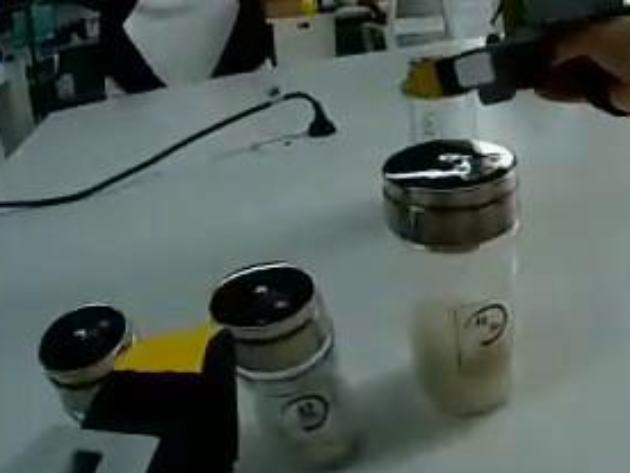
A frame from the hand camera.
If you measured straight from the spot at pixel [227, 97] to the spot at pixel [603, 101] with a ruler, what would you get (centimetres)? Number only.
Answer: 76.8
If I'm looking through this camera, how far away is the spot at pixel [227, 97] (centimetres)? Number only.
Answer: 90.6
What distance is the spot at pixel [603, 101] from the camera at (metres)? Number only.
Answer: 0.250
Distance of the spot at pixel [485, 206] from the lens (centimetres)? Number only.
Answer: 16.1
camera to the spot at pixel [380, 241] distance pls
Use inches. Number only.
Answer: 14.5
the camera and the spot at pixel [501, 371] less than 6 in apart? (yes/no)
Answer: No
